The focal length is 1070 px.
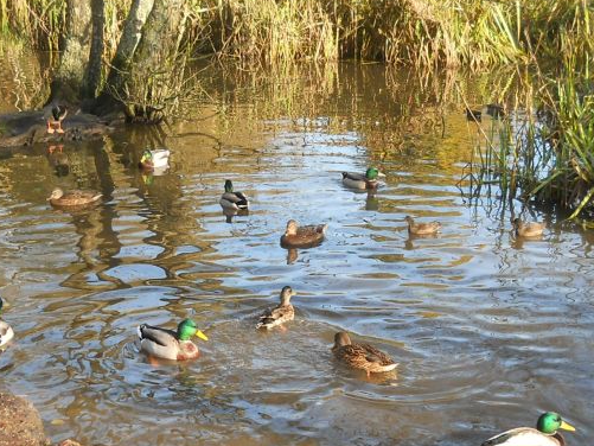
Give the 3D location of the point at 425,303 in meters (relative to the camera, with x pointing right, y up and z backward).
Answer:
(1.13, -0.71, -9.40)

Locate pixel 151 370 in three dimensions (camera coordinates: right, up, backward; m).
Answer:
(-1.08, -1.10, -8.06)

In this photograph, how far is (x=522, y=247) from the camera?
11.0 m

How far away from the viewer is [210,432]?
7010 mm

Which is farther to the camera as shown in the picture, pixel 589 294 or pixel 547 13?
pixel 547 13

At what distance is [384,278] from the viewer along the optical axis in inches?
401

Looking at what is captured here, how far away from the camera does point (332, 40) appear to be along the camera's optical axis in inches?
890

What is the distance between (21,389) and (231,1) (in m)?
15.4

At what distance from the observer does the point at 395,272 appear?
10.3 m

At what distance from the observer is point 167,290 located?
32.6ft

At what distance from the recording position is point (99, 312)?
933 centimetres

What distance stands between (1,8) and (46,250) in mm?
16974

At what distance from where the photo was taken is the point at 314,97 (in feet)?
65.2

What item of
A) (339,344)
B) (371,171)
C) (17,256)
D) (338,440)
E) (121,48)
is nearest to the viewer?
(338,440)

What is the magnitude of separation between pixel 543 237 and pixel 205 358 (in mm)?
4624

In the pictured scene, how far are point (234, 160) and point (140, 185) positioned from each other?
167 cm

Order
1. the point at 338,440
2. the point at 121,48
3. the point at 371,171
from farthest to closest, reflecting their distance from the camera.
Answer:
the point at 121,48
the point at 371,171
the point at 338,440

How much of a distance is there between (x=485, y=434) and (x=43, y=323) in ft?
13.1

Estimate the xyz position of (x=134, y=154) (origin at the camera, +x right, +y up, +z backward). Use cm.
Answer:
(-240, 101, -1607)

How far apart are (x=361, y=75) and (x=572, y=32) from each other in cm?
451

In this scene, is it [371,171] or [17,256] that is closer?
[17,256]

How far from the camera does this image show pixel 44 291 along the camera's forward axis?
32.4 ft
